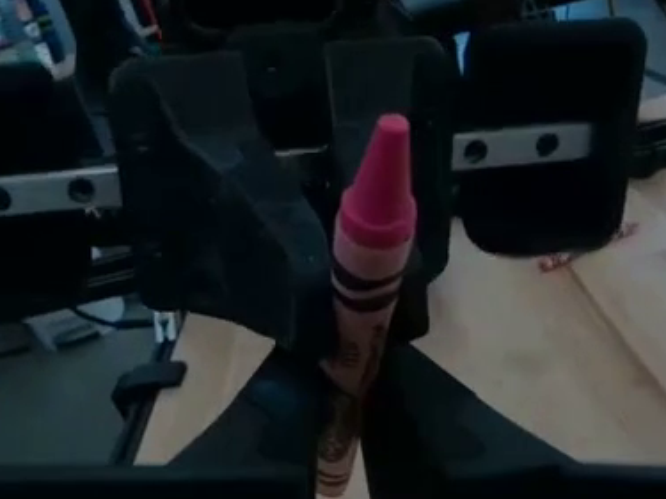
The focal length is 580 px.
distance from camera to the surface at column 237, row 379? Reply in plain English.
The range from the camera to the surface at column 237, row 379 is 43.8 cm.

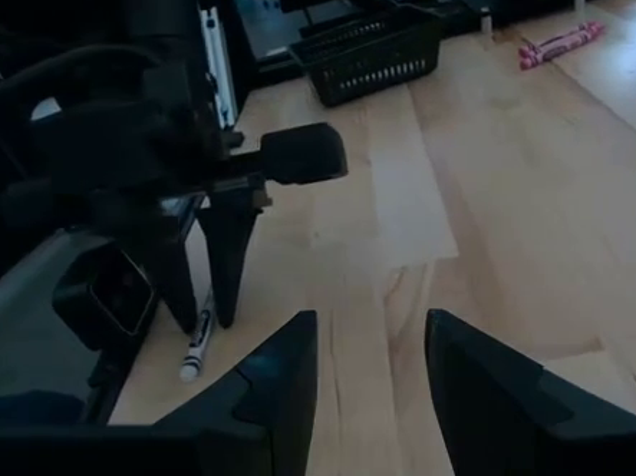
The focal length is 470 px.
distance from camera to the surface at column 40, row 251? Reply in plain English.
The range from the camera to the surface at column 40, row 251 is 229.4 cm.

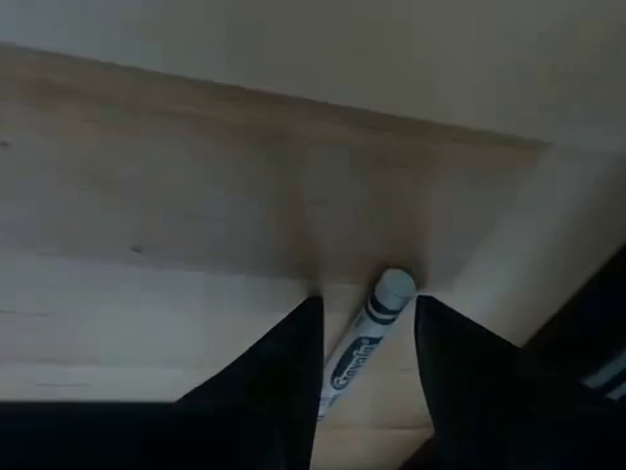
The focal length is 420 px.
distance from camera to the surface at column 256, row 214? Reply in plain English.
The range from the camera to the surface at column 256, row 214 is 8.3 cm.

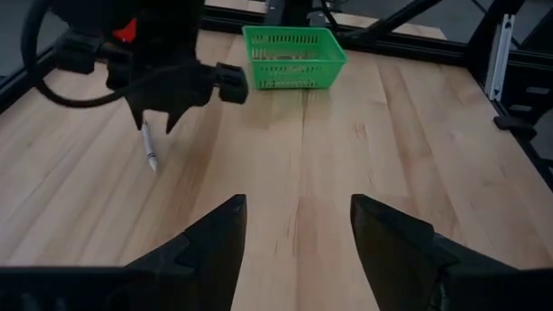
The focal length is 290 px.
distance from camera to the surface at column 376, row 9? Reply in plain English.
The range from the camera to the surface at column 376, row 9 is 287.2 cm.

